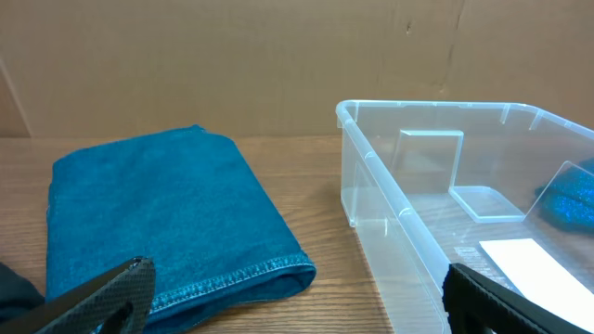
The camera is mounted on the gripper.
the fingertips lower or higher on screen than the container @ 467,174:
Lower.
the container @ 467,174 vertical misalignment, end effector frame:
14 centimetres down.
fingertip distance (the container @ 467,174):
44 centimetres.
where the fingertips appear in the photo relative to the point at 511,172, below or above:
Below.
